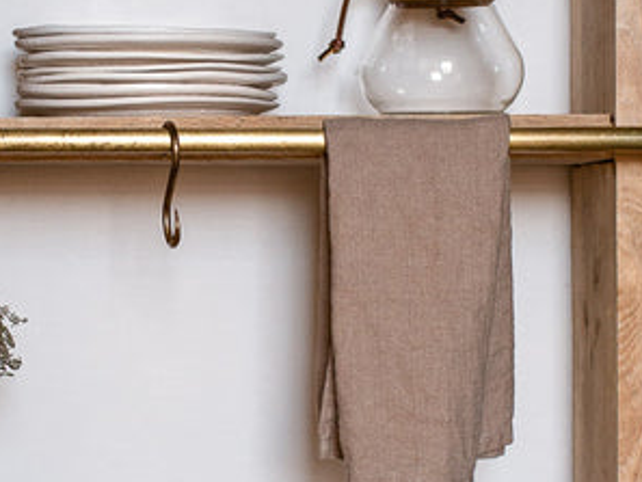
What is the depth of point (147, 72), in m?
1.711
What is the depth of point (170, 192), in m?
1.679
